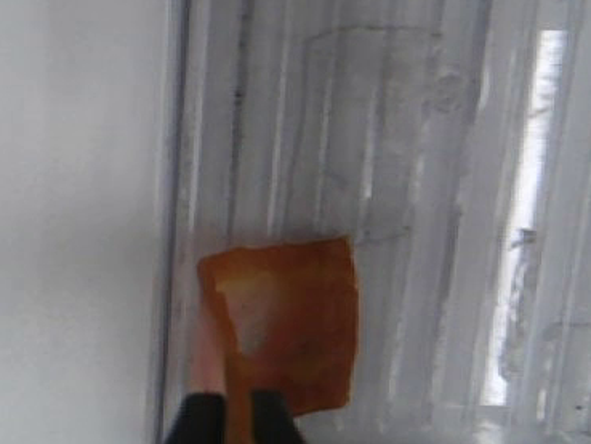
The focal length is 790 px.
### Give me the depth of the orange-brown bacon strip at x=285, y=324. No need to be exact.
Roughly 7 in.

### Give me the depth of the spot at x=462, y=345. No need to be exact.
Roughly 8 in.

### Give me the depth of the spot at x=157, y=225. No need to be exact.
Roughly 7 in.

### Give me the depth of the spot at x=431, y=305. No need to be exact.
Roughly 8 in.

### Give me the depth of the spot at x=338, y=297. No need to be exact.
Roughly 8 in.

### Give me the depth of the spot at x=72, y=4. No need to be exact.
Roughly 7 in.

